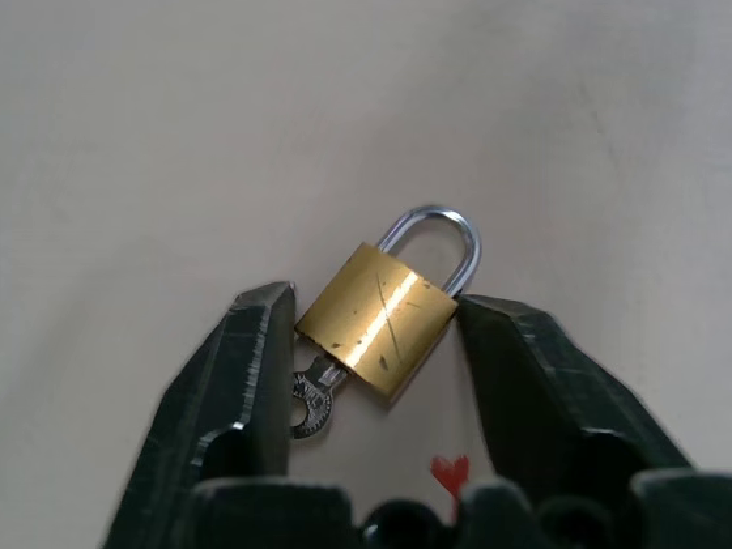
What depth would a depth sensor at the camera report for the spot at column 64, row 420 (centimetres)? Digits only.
9.7

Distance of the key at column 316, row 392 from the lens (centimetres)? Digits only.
10.2

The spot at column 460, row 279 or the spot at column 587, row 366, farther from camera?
spot at column 460, row 279

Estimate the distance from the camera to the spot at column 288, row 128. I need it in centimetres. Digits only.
11.8

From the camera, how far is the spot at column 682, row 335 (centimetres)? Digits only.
11.2

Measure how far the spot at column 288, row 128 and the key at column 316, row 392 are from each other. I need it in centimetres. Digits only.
6.0

